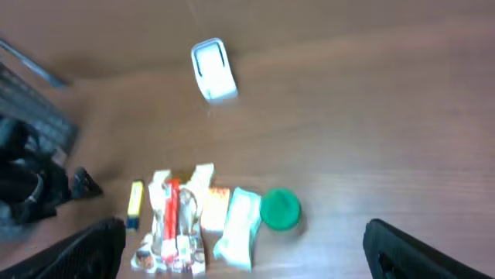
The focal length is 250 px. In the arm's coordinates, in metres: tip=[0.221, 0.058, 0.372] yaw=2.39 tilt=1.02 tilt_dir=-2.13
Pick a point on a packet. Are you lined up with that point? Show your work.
Packet: at (233, 249)
Going straight down, the gripper lands: below the image
Offset right in the image ≈ -0.138 m
Offset up in the image ≈ 0.052 m
Image right, in the arm's axes = (cos(yaw), sin(yaw)) = (cos(2.39), sin(2.39)) = (-0.731, 0.683)
Image up, in the arm's axes = (-sin(yaw), cos(yaw)) = (-0.683, -0.731)
Move = offset right × image right + offset up × image up = -0.138 × (-0.731, 0.683) + 0.052 × (-0.683, -0.731) = (0.065, -0.132) m
Target = tip + move = (0.221, 0.058) + (0.065, -0.132) = (0.286, -0.074) m
Length of the move = √(0.065² + (-0.132)²) = 0.147 m
Lined up (within 0.02 m)? 0.147 ≥ 0.02, so no
